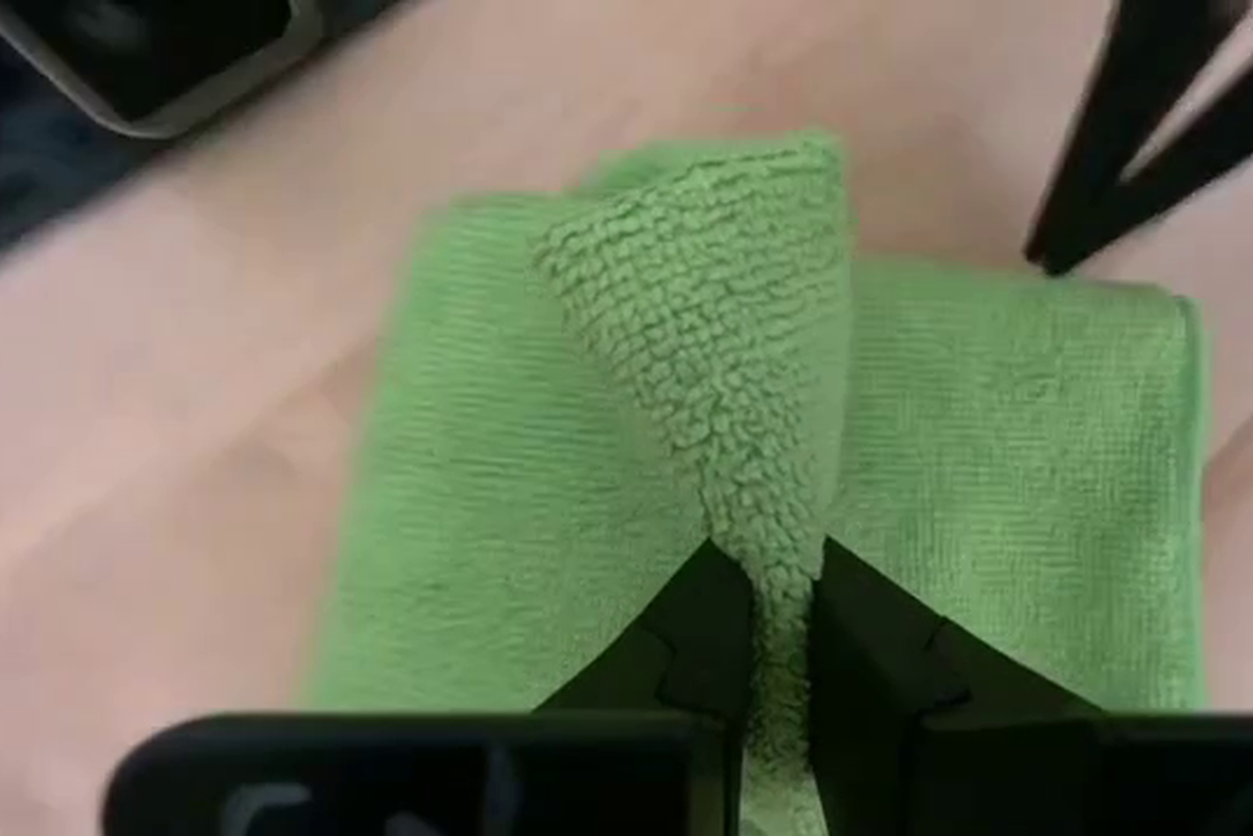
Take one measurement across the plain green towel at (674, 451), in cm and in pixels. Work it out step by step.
Physical span ≈ 16.5 cm
Endpoints: (380, 366), (1199, 604)
Apparent span = sqrt((1199 - 380)^2 + (604 - 366)^2) = 853 px
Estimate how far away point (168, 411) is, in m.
0.143
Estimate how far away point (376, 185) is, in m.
0.156
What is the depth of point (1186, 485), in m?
0.153
